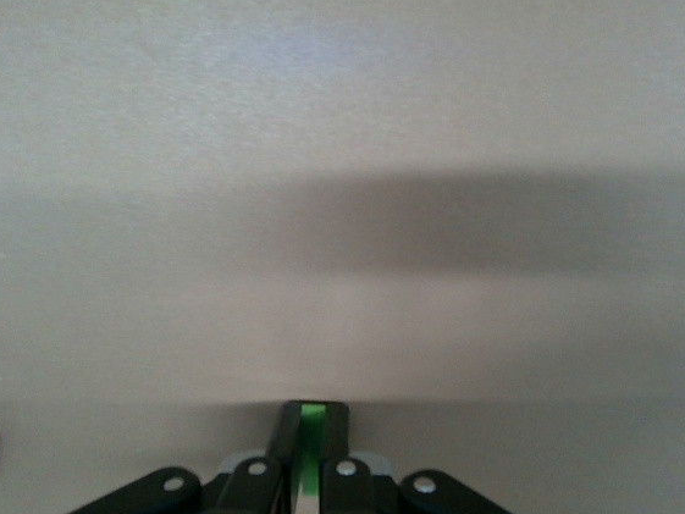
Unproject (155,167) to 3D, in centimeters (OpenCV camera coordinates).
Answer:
(-5.7, -2.7, 14.5)

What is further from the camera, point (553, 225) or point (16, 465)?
point (16, 465)

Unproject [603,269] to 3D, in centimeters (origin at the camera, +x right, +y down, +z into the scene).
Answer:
(7.8, 0.4, 14.0)

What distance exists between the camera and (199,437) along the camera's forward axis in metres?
0.164

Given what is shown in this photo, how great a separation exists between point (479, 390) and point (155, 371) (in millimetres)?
108

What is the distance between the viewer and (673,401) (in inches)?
5.76

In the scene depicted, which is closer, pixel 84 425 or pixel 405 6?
pixel 405 6

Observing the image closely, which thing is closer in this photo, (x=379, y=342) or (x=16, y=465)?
(x=379, y=342)

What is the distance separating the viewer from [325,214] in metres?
0.144

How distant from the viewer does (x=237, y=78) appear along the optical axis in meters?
0.138

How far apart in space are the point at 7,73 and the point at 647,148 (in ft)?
0.622

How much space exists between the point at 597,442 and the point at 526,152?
9.7cm

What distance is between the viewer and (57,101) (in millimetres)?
144

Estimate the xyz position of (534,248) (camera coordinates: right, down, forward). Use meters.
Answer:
(0.057, -0.003, 0.140)

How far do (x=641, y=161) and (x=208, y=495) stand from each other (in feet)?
0.480

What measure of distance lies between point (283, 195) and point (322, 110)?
0.028m

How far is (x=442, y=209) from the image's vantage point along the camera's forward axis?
0.461 ft

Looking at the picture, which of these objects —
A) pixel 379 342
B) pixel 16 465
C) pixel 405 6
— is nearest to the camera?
pixel 405 6

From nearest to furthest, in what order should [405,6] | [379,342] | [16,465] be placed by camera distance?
[405,6]
[379,342]
[16,465]

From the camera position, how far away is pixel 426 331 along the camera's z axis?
149 mm

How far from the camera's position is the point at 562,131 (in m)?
0.133

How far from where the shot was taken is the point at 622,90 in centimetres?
12.9

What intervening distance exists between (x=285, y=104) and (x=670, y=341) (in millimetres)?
137
